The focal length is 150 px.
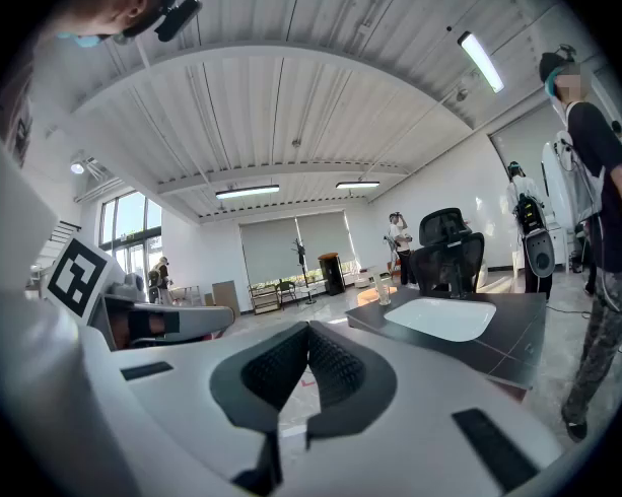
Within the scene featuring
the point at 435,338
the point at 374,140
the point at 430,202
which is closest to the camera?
the point at 435,338

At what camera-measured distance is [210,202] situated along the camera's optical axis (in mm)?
3221

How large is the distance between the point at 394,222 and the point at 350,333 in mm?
3671

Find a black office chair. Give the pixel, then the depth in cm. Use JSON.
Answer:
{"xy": [451, 250], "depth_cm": 70.6}

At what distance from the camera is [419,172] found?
320.5 centimetres

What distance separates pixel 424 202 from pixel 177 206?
578.8 centimetres

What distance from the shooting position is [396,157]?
2890mm

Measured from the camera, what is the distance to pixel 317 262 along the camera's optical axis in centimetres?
459.5

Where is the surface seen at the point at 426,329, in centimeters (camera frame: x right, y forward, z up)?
(42.2, 44.0, -29.6)

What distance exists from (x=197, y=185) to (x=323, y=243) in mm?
3583

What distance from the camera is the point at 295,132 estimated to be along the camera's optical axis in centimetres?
189.7

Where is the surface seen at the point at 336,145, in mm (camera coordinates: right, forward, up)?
(432, 2326, 1778)

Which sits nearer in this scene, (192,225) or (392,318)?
(392,318)

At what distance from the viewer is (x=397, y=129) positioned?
1999mm

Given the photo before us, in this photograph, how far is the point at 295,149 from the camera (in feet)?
7.420

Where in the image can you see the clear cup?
(384, 288)

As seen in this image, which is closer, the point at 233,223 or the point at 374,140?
the point at 374,140

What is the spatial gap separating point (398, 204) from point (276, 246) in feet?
12.665

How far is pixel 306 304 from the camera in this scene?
3.732m
